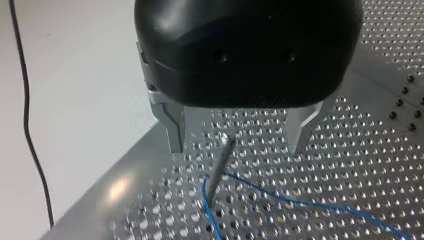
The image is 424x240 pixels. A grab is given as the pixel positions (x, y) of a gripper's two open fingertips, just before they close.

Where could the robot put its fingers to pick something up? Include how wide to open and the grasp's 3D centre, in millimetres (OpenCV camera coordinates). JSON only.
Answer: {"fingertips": [[198, 180], [239, 132]], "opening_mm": 54, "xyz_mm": [4, 21, 241]}

